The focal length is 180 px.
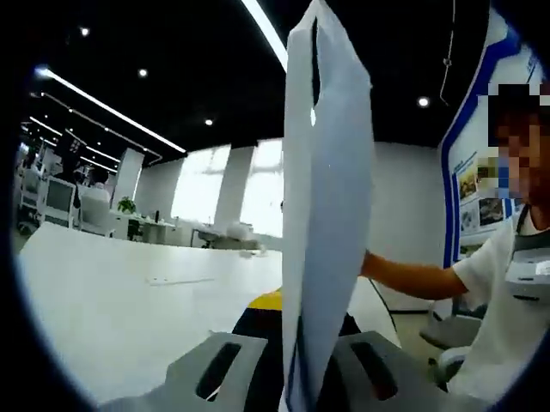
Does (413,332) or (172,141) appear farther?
(172,141)

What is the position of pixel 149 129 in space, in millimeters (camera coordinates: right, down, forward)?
(-3037, -1645, 2678)

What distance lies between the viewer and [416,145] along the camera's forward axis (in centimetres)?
231.1

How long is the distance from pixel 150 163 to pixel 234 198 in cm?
455.3

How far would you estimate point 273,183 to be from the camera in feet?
9.975

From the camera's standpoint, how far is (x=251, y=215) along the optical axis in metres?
3.039

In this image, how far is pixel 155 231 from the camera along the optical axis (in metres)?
2.704

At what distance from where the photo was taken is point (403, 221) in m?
2.179

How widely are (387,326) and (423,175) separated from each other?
2669mm

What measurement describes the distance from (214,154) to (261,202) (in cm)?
191.2

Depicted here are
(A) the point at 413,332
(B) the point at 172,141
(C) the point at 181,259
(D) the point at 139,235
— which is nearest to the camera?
(C) the point at 181,259

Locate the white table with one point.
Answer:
[113,300]

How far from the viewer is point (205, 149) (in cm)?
402.8

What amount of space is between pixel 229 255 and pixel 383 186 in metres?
2.222

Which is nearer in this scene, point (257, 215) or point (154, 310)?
point (154, 310)

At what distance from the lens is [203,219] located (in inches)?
134.81

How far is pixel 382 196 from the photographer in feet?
7.746

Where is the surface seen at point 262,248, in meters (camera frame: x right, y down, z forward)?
(-0.306, 0.430, 1.819)
